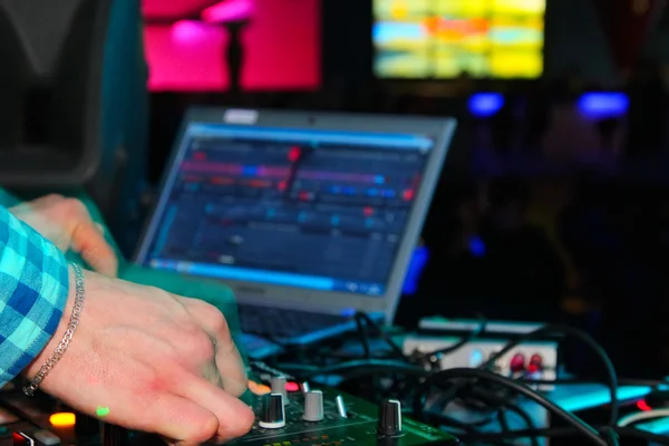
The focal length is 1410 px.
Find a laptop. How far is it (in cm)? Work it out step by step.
Position in the image: (298, 213)
Opposite edges: (146, 229), (429, 200)
Apparent size = sqrt((429 - 146)^2 + (229 - 200)^2) = 284 px
True size ≈ 35.0 cm
Depth = focal length * true size / apparent size = 1410 * 35.0 / 284 = 173.8 cm
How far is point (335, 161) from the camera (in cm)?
175.5
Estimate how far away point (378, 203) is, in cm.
169.2
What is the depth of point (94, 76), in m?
1.74
